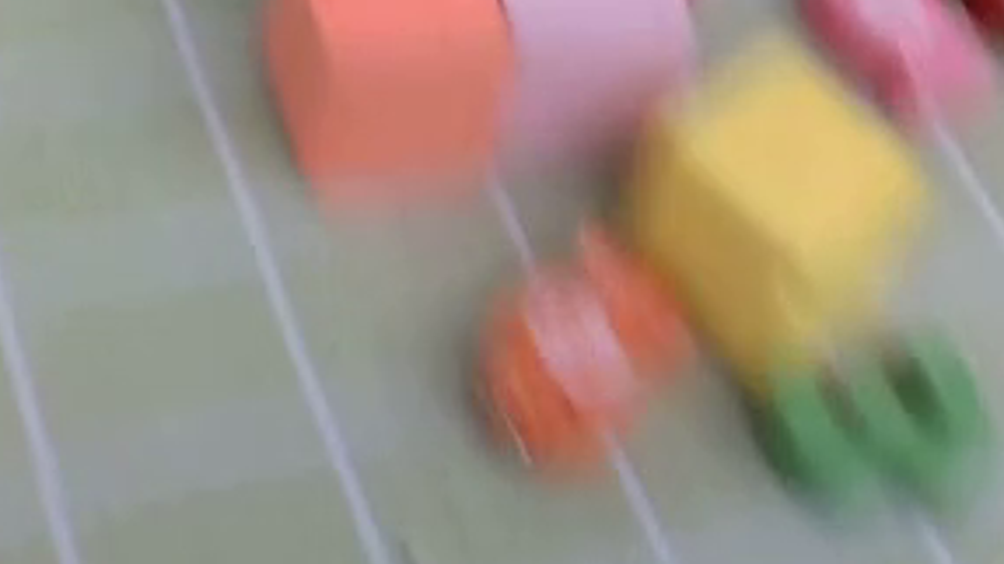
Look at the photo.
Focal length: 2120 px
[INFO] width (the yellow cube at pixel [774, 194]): 46 mm
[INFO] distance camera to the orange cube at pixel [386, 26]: 361 mm
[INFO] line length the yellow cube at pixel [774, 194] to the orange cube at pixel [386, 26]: 72 mm
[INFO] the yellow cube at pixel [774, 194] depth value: 359 mm
